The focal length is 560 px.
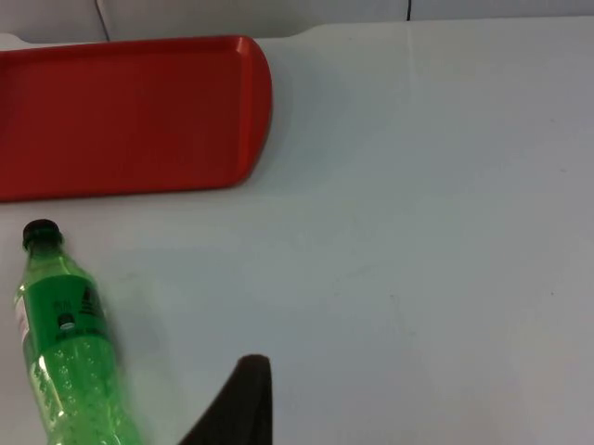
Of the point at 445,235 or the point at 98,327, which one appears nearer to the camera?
the point at 98,327

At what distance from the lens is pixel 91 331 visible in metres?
0.398

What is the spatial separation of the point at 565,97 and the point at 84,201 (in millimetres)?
510

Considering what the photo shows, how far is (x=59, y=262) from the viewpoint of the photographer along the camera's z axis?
0.447m

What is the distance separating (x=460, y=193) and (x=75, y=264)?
345 mm

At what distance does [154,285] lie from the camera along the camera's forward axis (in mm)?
483

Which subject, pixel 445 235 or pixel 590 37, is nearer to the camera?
pixel 445 235

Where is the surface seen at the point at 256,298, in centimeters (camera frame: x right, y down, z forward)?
(-3.3, 4.9, 46.9)

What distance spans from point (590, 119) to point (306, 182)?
0.989 ft

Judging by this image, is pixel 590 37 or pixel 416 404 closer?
pixel 416 404

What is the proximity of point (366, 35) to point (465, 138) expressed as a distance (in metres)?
0.220

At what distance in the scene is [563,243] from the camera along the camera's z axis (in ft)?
1.597

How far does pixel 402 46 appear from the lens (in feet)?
2.266

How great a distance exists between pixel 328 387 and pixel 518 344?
14.7cm

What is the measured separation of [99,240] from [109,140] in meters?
0.139

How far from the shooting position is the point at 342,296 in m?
0.465

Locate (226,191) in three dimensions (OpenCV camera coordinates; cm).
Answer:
(-6.7, -4.6, 55.1)

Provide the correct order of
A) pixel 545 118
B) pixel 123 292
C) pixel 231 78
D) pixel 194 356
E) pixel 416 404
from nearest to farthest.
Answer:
pixel 416 404 < pixel 194 356 < pixel 123 292 < pixel 545 118 < pixel 231 78

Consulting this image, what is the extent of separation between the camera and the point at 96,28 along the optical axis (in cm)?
75.7

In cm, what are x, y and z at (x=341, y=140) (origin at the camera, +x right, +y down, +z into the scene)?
(4.7, -10.3, 58.8)

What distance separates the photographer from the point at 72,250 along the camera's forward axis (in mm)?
513

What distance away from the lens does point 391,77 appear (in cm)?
65.3

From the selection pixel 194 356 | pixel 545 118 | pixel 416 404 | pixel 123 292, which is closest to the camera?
pixel 416 404
